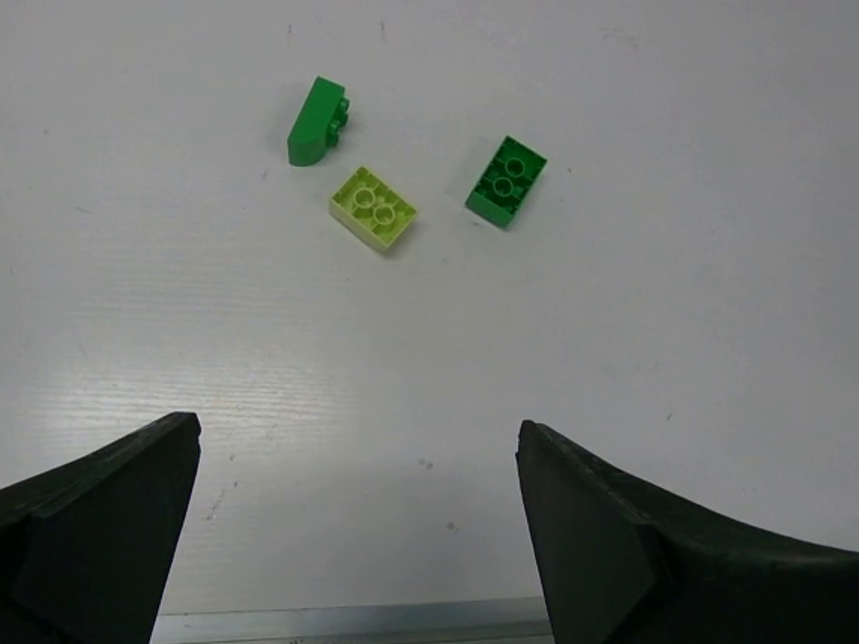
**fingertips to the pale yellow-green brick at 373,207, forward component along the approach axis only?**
roughly 22.4cm

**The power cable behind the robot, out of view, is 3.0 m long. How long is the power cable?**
3.0 m

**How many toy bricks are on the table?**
There are three toy bricks on the table.

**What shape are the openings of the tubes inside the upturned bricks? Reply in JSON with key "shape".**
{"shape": "round"}

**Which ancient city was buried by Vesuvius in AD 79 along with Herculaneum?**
Pompeii

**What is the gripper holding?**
The gripper isn't holding anything.

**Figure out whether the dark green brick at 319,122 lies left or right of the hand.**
left

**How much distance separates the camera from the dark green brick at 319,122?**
roughly 35.6cm

